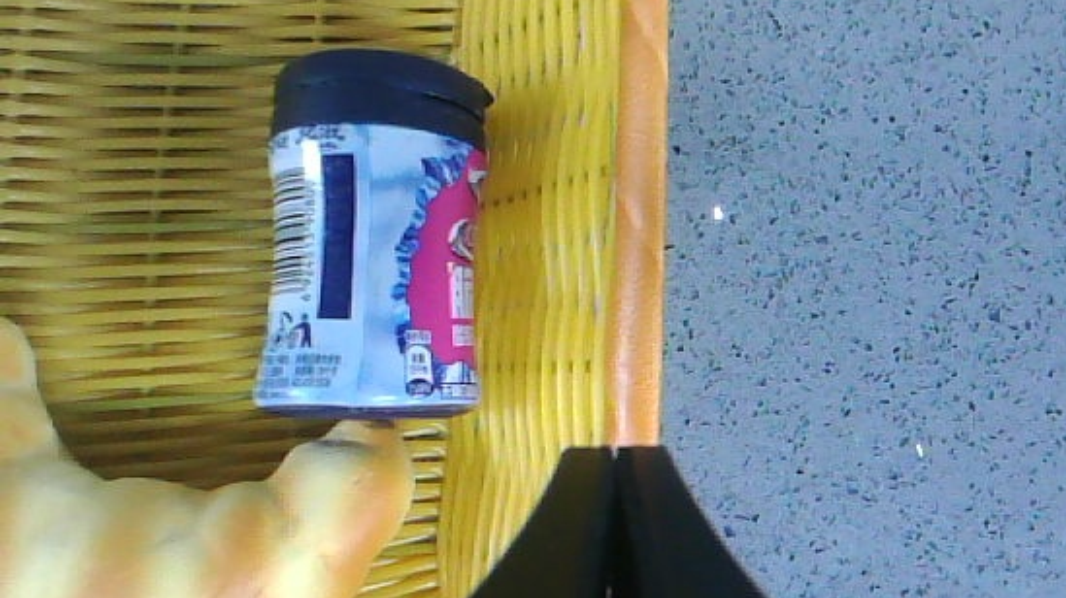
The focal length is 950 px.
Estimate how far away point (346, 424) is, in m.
0.221
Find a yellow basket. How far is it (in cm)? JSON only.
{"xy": [641, 132], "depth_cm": 20.7}
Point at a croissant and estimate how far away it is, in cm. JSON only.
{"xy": [158, 579], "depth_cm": 19.4}
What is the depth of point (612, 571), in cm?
9.3
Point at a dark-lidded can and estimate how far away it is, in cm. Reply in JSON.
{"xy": [379, 257], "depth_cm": 20.4}
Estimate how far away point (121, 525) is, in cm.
19.8
